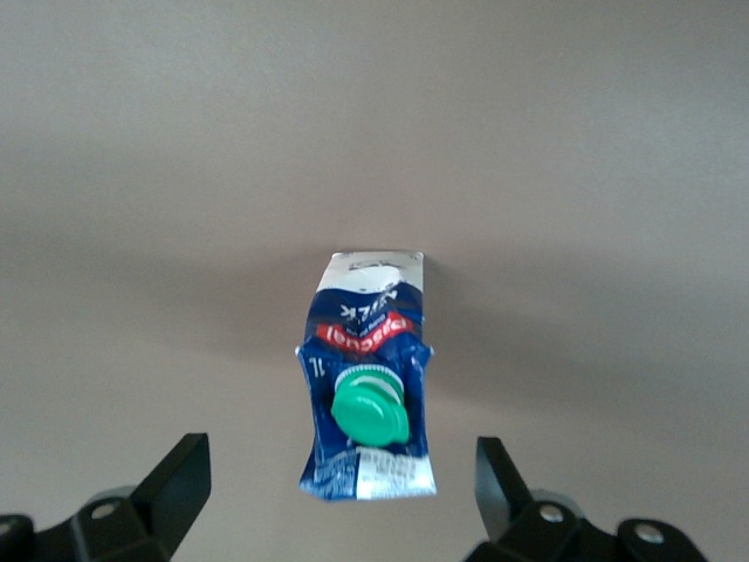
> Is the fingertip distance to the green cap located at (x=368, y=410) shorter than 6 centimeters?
Yes
